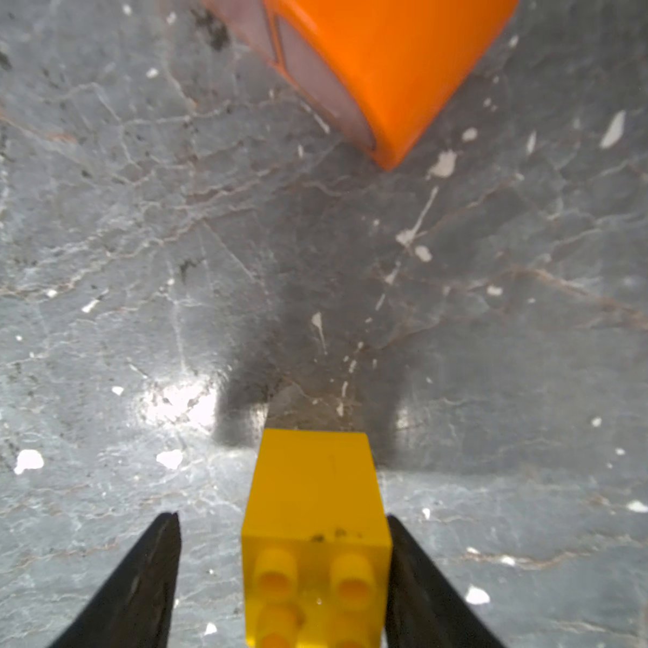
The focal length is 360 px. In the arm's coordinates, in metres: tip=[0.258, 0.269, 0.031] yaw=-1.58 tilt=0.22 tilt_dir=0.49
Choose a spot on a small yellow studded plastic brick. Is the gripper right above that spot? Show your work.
Small yellow studded plastic brick: pixel (312, 504)
Going straight down, the gripper lands at: (284, 532)
Gap right in the image ≈ 0.007 m
Gap up in the image ≈ 0.013 m
Image right, in the arm's axes = (cos(yaw), sin(yaw)) = (cos(-1.58), sin(-1.58)) = (-0.009, -1.000)
Image up, in the arm's axes = (-sin(yaw), cos(yaw)) = (1.000, -0.009)
Move = gap right * image right + gap up * image up = 0.007 * (-0.009, -1.000) + 0.013 * (1.000, -0.009) = (0.013, -0.007) m
Goal = tip + move = (0.258, 0.269) + (0.013, -0.007) = (0.271, 0.262) m
Distance to move = sqrt(0.013^2 + (-0.007)^2) = 0.015 m
Lined up (within 0.02 m)? 0.015 < 0.02, so yes
